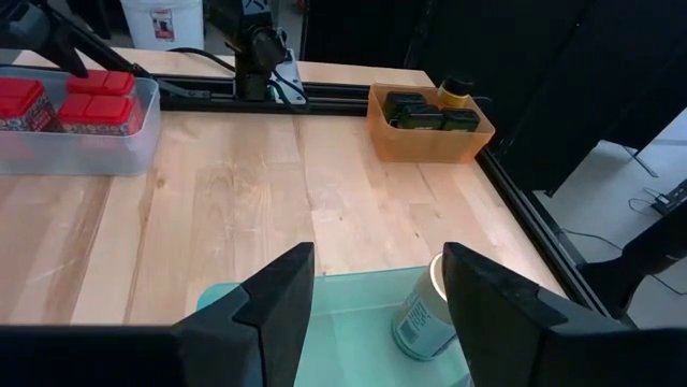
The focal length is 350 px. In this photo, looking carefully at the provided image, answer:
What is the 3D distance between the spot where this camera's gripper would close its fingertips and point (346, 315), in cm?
27.2

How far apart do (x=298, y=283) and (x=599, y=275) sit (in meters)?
1.747

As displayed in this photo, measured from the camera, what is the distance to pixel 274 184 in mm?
466

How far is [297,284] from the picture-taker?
0.082m

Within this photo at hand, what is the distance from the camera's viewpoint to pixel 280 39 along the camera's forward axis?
1.628ft

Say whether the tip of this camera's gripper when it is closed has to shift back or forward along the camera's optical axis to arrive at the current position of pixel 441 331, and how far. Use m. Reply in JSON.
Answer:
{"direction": "forward", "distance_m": 0.181}

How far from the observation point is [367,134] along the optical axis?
581 millimetres

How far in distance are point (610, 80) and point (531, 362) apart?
1702mm

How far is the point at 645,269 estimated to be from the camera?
50.96 inches

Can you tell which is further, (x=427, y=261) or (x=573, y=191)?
(x=573, y=191)

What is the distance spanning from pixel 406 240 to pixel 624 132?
2613 mm

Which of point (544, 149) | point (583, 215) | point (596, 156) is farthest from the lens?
point (596, 156)

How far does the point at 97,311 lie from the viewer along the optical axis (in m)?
0.316

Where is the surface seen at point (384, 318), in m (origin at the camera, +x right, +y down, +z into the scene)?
(0.040, 0.129, 0.365)

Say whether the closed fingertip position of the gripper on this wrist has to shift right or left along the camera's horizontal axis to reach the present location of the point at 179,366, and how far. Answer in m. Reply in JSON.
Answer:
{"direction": "left", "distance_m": 0.028}

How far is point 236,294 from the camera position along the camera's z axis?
0.071 metres

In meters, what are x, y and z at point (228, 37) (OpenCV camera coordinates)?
(-0.159, -0.213, 0.466)

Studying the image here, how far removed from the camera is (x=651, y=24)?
47.18 inches

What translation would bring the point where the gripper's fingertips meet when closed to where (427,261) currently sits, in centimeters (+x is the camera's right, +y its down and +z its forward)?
(8.9, 6.3, 31.8)

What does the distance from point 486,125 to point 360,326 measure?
368 millimetres

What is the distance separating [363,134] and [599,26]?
1.131 metres

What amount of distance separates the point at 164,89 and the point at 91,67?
0.539ft

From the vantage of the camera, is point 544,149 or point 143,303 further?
point 544,149

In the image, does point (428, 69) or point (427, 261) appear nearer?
point (427, 261)

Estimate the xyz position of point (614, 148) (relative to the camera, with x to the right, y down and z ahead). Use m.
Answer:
(1.910, -0.332, 2.456)

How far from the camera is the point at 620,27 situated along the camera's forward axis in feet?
3.904

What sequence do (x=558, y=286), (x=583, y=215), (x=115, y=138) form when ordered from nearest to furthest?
1. (x=115, y=138)
2. (x=558, y=286)
3. (x=583, y=215)
